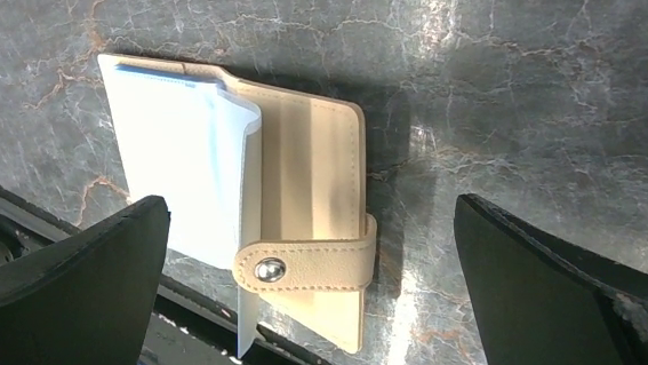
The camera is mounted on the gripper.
Distance between end-effector fingertips and the tan card holder at (x=316, y=243) (m)?
Answer:
0.016 metres.
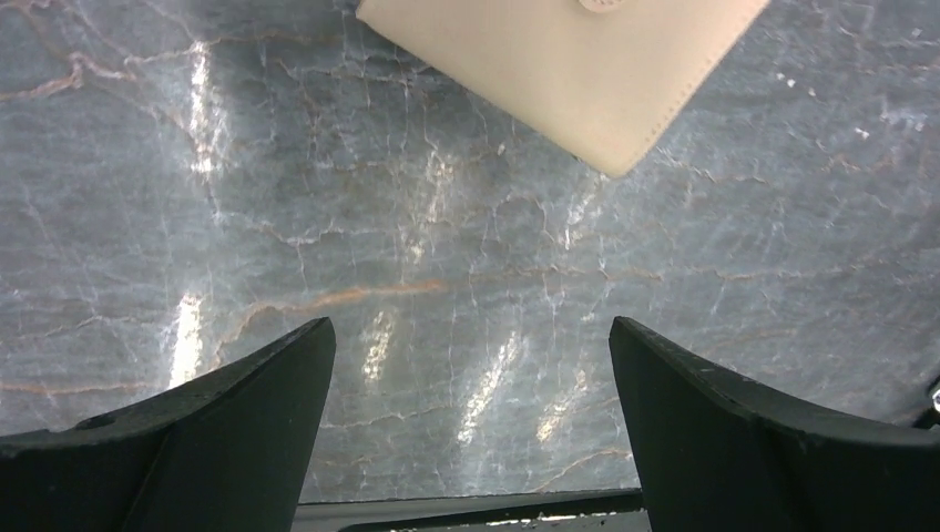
Distance between end-effector fingertips and the tan card holder at (x=592, y=67) (m)?
Answer:
0.088 metres.
